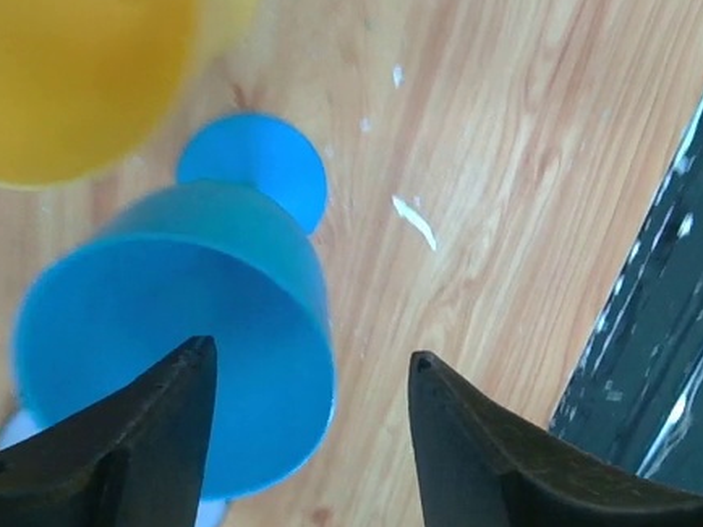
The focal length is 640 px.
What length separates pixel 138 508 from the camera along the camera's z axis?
0.286 ft

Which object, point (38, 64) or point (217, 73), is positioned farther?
point (217, 73)

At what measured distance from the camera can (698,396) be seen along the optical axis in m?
0.365

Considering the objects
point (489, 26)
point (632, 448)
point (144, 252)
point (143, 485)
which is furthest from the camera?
point (632, 448)

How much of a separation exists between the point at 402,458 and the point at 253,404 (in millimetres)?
212

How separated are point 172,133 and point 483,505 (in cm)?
25.4

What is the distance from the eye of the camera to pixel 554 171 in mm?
310

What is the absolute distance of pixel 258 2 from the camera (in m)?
0.275

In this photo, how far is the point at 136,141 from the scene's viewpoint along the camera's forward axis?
0.137 meters

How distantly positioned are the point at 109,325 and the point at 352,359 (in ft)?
0.590

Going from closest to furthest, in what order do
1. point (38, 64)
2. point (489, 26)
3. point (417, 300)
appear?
point (38, 64) → point (489, 26) → point (417, 300)

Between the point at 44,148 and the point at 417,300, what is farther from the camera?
the point at 417,300

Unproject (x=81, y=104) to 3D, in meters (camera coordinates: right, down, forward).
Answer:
(-0.074, -0.044, 0.170)

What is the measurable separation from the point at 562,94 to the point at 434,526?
233mm

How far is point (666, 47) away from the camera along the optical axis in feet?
0.945

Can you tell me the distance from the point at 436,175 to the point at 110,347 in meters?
0.178

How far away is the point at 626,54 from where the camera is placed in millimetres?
288

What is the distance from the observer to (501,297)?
1.112 ft

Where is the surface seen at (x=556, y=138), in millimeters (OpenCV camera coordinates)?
(96, -58, 304)

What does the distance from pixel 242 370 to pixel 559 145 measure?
189mm

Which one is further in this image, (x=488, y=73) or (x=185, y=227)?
(x=488, y=73)

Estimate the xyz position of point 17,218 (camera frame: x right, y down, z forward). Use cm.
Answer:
(-17.2, -2.3, 31.3)

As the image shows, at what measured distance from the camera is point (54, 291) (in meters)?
0.162
